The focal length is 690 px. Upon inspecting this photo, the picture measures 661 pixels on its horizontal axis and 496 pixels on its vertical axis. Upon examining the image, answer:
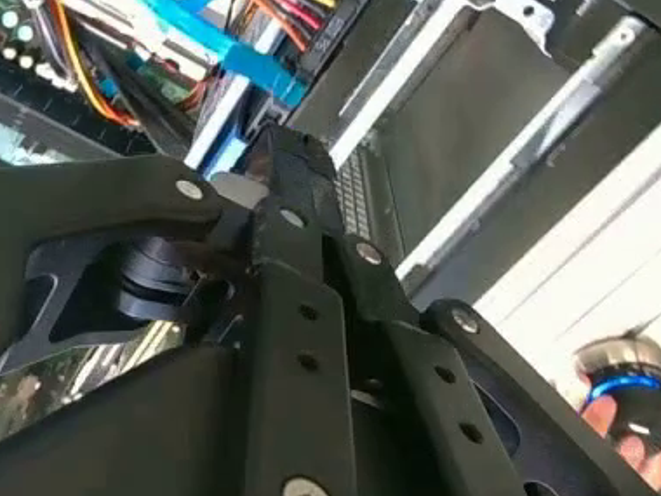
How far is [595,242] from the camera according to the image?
1.458 feet

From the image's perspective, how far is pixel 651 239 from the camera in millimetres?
443

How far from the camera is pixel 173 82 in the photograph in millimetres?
316

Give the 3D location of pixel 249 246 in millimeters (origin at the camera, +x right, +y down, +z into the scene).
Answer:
(-14, 0, 118)

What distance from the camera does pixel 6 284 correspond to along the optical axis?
76 mm

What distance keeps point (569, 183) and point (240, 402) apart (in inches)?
6.27

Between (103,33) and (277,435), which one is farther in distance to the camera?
(103,33)

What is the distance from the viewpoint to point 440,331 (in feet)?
0.406

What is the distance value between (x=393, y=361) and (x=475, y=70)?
0.765 feet

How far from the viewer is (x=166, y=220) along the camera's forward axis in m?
0.107

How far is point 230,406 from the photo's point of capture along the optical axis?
0.082 m

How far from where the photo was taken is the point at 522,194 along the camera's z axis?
21.3cm

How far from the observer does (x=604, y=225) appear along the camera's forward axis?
43.7 cm

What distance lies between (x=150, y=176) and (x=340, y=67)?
112mm

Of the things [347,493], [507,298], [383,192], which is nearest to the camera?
[347,493]

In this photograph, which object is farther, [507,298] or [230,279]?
[507,298]

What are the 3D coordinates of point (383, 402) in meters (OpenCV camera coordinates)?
(0.007, 0.022, 0.103)

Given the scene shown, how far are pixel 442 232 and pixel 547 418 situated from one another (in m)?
0.121

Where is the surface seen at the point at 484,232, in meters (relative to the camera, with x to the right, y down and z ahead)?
(0.047, -0.005, 0.222)

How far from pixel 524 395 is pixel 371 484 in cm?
3.9

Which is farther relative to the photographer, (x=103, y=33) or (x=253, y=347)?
(x=103, y=33)

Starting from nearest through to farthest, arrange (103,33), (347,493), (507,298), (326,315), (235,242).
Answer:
1. (347,493)
2. (326,315)
3. (235,242)
4. (103,33)
5. (507,298)

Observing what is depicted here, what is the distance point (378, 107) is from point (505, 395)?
0.396 ft
